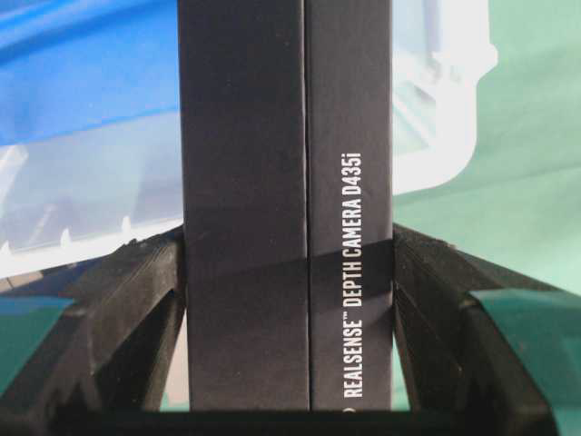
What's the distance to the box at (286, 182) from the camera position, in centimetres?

Approx. 14.2 cm

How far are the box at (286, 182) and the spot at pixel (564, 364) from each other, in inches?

Approx. 3.0 in

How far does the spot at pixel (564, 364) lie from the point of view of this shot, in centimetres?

Approx. 8.7 cm

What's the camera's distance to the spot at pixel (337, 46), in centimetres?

Approx. 13.9 cm

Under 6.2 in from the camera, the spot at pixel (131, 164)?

No

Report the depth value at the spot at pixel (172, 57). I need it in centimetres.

Approx. 38.0 cm

